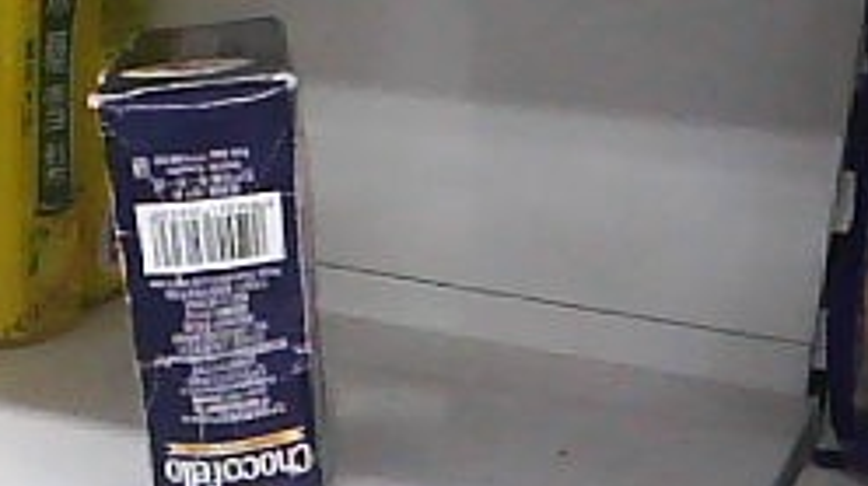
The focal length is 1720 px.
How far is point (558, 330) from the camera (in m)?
0.647
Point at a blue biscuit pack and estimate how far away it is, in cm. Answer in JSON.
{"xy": [197, 106], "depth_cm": 36.4}
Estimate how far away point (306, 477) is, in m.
0.386
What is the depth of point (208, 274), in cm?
37.1
